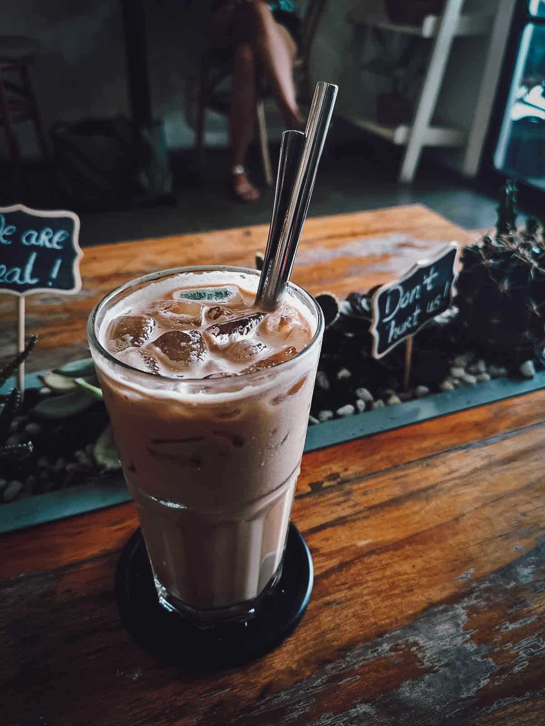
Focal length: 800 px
the black round coaster at pixel (x=216, y=637) width = 7.9 centimetres
larger camera distance the ice cube at pixel (x=212, y=294) or the wooden sign stake at pixel (x=20, y=343) = The wooden sign stake
the ice cube at pixel (x=212, y=294) to the stainless steel straw at pixel (x=295, y=196) straight line = 6.9 centimetres
approx. length of the ice cube at pixel (x=212, y=294) = 2.9 centimetres
the stainless steel straw at pixel (x=295, y=196) distance from viewpoint = 29.9 centimetres
